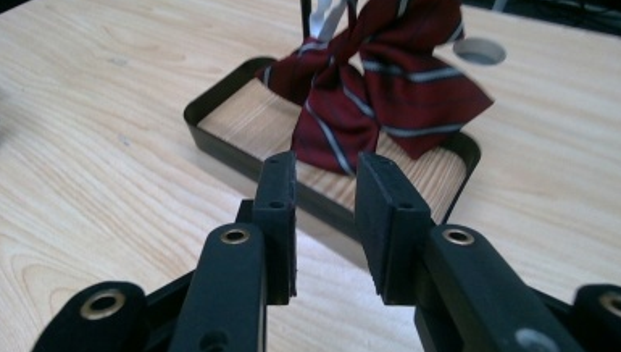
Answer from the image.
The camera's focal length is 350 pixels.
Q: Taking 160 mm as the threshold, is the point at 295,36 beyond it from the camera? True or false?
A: true
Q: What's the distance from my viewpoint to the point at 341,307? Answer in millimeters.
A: about 199 mm
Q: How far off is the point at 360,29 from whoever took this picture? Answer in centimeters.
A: about 19.2 cm
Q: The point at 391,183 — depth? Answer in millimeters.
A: about 86 mm
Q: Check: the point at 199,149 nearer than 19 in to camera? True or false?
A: true
